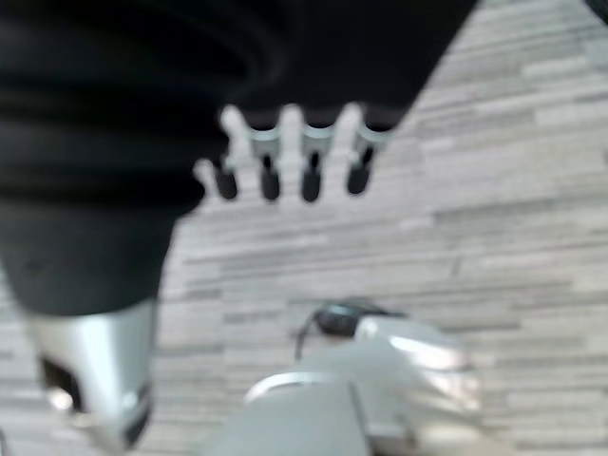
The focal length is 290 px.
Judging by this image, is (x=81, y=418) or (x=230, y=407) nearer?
(x=81, y=418)

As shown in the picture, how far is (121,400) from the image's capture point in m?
0.06

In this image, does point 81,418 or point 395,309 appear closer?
point 81,418

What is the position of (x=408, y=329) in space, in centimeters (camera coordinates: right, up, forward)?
(10.8, -9.6, 28.7)

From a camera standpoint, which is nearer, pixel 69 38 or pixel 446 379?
pixel 69 38

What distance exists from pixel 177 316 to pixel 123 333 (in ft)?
2.21

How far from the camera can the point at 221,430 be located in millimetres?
92

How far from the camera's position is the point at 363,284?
0.55 m

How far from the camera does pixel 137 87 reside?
42mm

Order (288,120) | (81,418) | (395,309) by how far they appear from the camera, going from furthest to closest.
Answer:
(288,120), (395,309), (81,418)

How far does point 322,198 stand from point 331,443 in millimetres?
530

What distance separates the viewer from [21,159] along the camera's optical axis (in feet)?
0.14

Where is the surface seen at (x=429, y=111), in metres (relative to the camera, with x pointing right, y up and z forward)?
(0.244, 0.228, 0.547)

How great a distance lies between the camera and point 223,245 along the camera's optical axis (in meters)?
0.65

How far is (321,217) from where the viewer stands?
59.2cm

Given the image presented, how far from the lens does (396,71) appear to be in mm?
68

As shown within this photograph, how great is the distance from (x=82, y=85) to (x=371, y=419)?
11.3 centimetres

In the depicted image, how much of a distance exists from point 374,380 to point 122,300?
4.43 inches

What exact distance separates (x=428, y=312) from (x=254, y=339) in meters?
0.35

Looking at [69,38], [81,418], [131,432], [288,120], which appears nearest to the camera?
[69,38]

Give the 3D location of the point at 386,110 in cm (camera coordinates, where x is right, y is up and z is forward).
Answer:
(2.5, 3.6, 8.5)

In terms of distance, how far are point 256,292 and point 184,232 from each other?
0.23 meters

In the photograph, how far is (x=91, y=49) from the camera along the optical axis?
3.7 centimetres
